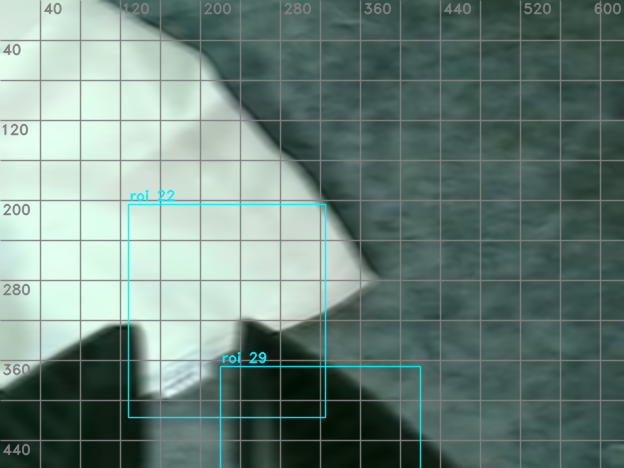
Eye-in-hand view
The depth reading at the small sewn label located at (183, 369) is 218 millimeters.
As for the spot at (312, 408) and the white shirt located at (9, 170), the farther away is the white shirt located at (9, 170).
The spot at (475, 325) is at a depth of 241 millimeters.
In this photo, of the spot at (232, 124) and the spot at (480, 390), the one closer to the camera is the spot at (232, 124).
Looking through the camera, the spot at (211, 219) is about 210 millimeters away.
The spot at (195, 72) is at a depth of 202 millimeters.
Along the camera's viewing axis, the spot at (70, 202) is 208 millimeters out.
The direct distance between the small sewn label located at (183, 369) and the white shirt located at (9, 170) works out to 58 millimeters.
